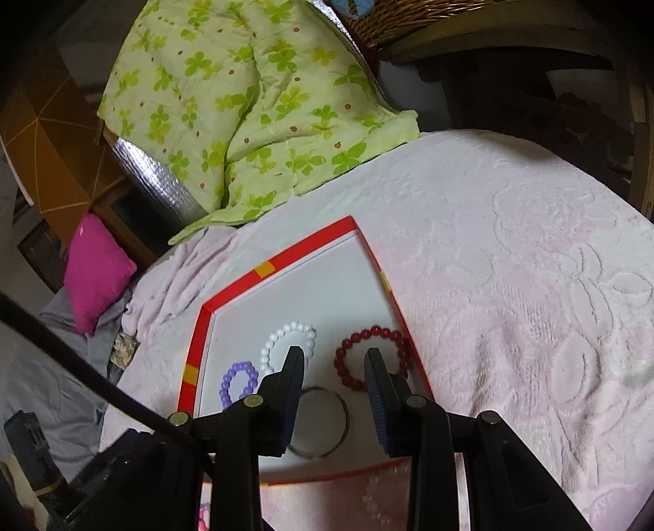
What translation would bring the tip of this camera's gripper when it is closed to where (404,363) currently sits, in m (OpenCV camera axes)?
(0.054, 0.021, 0.050)

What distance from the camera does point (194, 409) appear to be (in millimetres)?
251

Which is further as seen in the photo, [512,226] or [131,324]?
[131,324]

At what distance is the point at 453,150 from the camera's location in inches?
14.32

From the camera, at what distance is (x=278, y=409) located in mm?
77

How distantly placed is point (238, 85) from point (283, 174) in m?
0.366

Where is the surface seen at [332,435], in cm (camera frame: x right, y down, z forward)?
(0.0, 11.3, 16.9)

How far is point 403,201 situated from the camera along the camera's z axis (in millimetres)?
332

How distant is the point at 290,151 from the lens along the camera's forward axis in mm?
637

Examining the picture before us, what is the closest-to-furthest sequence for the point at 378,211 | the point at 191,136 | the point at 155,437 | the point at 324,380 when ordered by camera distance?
the point at 155,437 < the point at 324,380 < the point at 378,211 < the point at 191,136

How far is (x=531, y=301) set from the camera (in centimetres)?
15.9

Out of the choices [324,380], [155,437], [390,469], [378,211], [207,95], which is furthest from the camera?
[207,95]

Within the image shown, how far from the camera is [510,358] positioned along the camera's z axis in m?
0.146

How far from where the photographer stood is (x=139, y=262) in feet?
2.507

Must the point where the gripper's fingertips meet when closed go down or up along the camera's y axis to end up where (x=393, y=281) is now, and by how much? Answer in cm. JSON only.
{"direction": "up", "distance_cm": 4.3}

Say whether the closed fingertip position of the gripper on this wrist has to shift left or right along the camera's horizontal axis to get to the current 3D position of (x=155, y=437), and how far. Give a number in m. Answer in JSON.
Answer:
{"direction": "left", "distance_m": 0.058}

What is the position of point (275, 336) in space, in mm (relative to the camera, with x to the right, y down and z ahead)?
(-60, 52, 261)

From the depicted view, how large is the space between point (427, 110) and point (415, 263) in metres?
0.829

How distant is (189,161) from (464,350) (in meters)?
0.938

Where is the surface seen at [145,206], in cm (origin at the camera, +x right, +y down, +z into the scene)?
(-82.3, -35.9, 84.3)

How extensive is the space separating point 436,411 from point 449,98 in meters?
1.040

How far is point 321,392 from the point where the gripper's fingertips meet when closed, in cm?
8.7

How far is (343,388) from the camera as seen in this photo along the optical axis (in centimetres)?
19.2

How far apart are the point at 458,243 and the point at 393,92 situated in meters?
0.778

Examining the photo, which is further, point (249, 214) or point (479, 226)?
point (249, 214)

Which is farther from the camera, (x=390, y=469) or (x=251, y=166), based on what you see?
(x=251, y=166)

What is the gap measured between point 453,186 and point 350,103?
1.684ft
